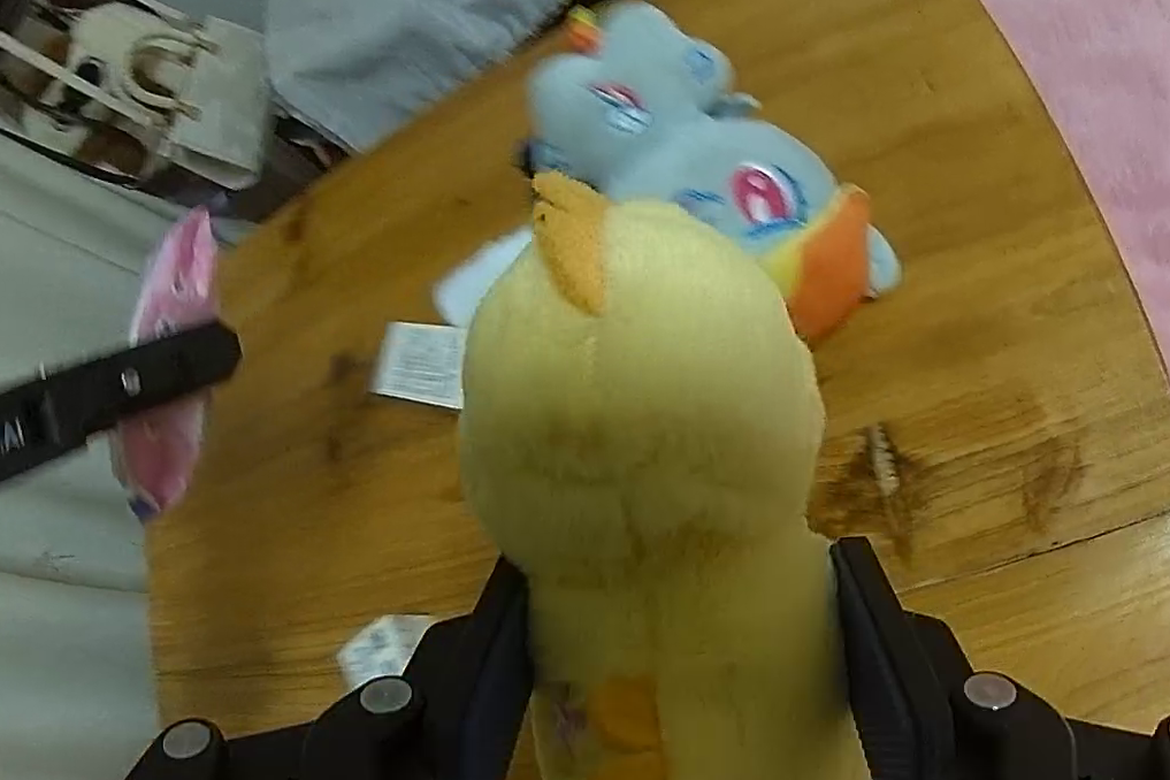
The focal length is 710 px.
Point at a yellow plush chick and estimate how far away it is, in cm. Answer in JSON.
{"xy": [643, 420], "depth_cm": 8.3}
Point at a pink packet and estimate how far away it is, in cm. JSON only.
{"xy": [163, 311], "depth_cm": 18.6}
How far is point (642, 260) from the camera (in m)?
0.088
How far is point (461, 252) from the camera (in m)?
0.344
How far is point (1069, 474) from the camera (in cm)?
20.1
